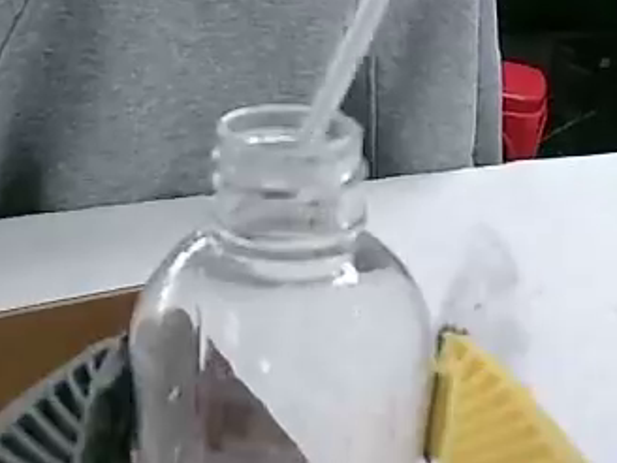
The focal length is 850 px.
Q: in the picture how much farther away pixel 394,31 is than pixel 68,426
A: roughly 47.9 cm
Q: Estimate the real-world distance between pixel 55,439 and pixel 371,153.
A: roughly 53.2 cm
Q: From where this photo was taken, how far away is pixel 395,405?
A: roughly 11.6 cm
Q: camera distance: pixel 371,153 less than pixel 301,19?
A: no
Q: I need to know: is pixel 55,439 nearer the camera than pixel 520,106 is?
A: yes
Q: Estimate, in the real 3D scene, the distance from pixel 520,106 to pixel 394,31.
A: roughly 181.1 cm
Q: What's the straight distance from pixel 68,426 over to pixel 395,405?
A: roughly 4.3 cm
